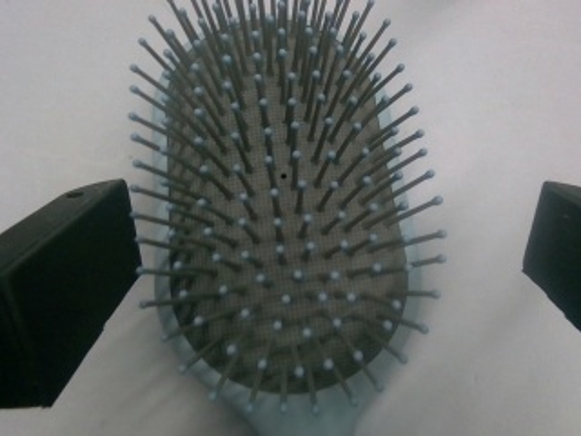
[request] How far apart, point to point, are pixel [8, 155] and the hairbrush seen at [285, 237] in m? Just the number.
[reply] 0.103
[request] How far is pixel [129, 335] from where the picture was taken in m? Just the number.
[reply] 0.116
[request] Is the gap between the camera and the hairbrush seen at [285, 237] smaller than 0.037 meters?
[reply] no
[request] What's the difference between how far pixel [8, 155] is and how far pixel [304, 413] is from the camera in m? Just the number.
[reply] 0.035
